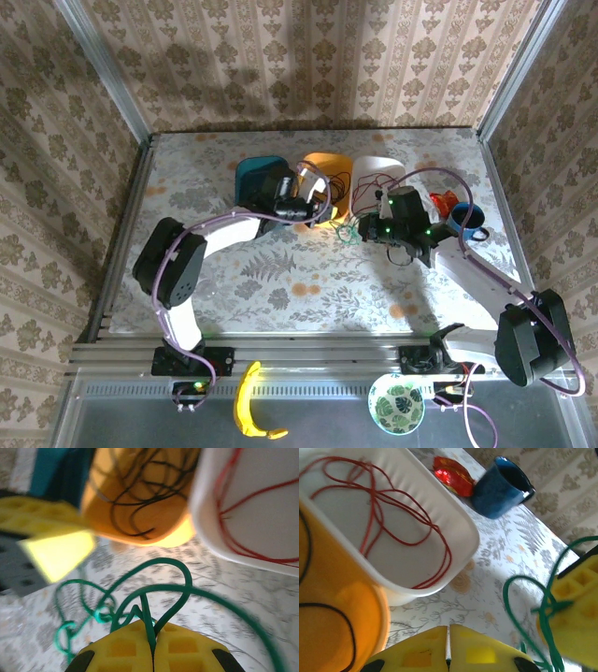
Comparing the bench at pixel (501, 571) and the white tub at pixel (466, 537), the more distant object is the bench.
The scene depth at the point at (517, 477) is 405 mm.
The range from the camera to the point at (537, 491) is 553 mm.
The distance separating the white tub at pixel (466, 537) and the bench at pixel (501, 571) is roughly 116 mm.
